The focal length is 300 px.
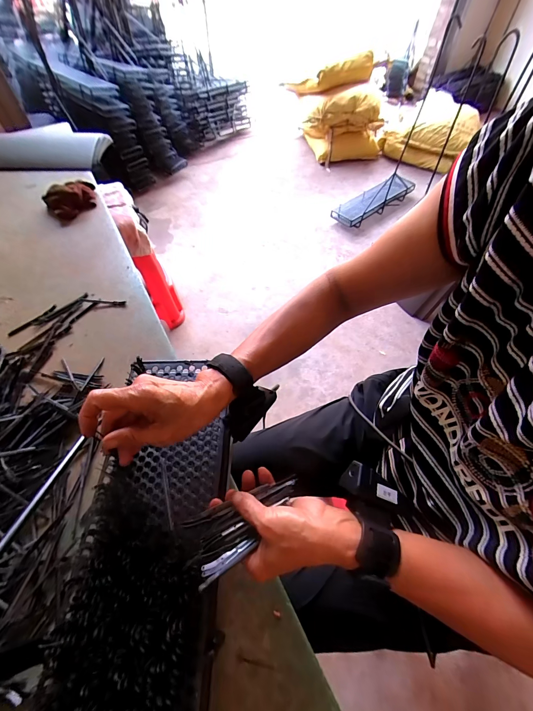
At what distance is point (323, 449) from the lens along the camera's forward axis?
1.542 feet

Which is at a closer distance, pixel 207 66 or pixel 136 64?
pixel 136 64

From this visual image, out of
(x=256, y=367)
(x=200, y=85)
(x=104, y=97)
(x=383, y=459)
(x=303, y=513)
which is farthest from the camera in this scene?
(x=200, y=85)

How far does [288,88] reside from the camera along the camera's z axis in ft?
5.500

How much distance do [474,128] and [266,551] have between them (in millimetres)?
2590

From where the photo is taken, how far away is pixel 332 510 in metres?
0.286

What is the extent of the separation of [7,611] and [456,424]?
1.745 ft

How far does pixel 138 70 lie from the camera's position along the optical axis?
1352mm

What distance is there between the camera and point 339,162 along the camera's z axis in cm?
188.4

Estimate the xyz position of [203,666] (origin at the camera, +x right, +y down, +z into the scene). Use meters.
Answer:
(-0.054, 0.267, 0.258)

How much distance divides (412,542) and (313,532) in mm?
95

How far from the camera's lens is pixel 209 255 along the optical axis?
1.481 meters

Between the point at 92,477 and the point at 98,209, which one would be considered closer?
the point at 92,477

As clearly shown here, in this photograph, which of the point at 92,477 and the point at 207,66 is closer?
the point at 92,477

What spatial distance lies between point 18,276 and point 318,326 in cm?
66.8

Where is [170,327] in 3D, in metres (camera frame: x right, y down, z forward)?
(-0.402, -0.118, 1.257)

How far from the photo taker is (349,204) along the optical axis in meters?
1.634

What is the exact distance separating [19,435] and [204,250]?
1242 mm

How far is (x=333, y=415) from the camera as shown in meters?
0.511

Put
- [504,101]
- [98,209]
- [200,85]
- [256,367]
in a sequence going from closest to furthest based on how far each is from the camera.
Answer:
1. [256,367]
2. [98,209]
3. [504,101]
4. [200,85]

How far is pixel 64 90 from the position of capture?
1.333 meters

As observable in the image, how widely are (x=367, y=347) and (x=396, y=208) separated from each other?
0.996m

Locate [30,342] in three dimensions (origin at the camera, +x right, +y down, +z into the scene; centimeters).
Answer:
(-43.1, -2.4, 54.7)
